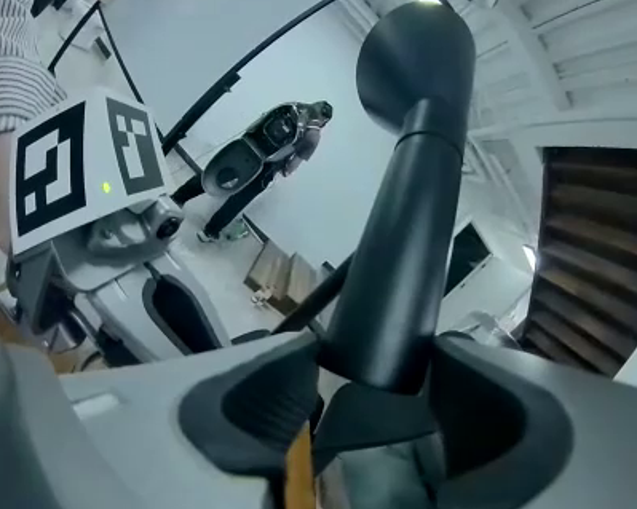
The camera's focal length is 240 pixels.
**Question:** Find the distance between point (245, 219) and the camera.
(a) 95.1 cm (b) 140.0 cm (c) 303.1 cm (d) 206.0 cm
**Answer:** (c)

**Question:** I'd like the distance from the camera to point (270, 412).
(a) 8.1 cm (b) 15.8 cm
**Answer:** (a)

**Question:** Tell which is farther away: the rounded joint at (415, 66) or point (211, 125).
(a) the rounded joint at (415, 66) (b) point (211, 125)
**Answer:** (b)

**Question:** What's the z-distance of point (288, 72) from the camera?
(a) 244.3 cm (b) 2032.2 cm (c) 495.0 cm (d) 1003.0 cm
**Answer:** (a)

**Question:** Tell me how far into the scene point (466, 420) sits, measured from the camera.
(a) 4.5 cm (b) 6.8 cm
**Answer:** (b)

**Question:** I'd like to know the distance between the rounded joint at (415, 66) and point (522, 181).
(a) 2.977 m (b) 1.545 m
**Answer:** (a)

